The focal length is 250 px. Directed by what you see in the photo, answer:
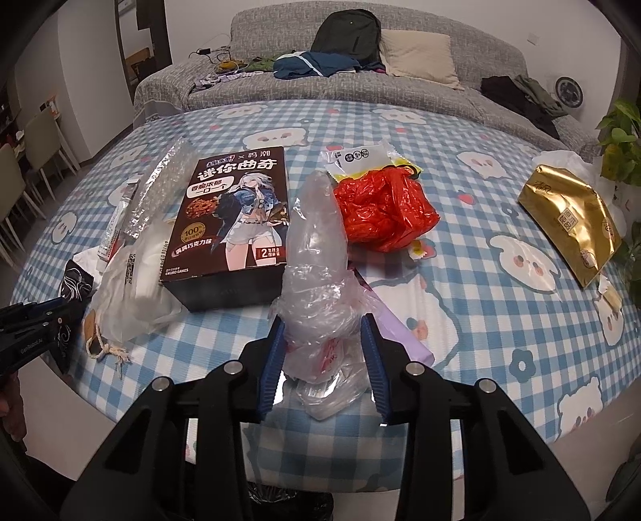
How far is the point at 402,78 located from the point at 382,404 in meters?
1.253

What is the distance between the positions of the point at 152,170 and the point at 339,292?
26.1 cm

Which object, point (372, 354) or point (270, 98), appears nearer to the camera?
point (372, 354)

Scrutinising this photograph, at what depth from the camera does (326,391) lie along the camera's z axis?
0.129 metres

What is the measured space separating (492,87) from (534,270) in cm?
139.8

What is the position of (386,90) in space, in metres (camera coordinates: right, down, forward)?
(0.223, -0.632, 0.740)

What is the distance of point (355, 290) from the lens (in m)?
0.118

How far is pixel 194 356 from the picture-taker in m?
0.147

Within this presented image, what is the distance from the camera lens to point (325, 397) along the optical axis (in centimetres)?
12.9

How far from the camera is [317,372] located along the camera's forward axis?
112 mm

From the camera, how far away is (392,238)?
0.169 metres

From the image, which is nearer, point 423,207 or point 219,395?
point 219,395

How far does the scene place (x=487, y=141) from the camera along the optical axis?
1.248ft

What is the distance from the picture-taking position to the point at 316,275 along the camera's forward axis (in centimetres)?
11.0

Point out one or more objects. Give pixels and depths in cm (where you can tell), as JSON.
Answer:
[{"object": "gold packet", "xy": [568, 221]}, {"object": "brown cookie box", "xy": [234, 225], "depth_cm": 15.8}, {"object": "red bag", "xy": [383, 208], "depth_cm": 17.1}]

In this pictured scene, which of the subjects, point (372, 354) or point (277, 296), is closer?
point (372, 354)

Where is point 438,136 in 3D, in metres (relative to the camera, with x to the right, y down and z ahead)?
(0.197, -0.220, 0.363)

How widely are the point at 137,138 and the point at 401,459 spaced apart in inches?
28.24
